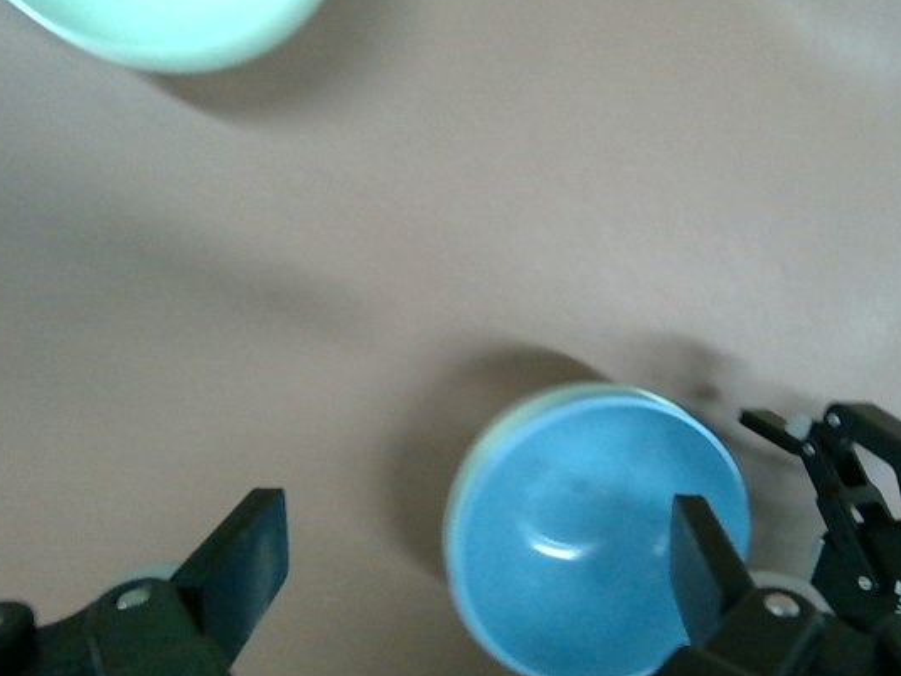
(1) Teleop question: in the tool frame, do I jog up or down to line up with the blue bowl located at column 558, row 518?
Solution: down
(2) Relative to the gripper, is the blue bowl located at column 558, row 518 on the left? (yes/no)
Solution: No
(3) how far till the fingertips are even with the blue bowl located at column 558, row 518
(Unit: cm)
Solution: 14.9
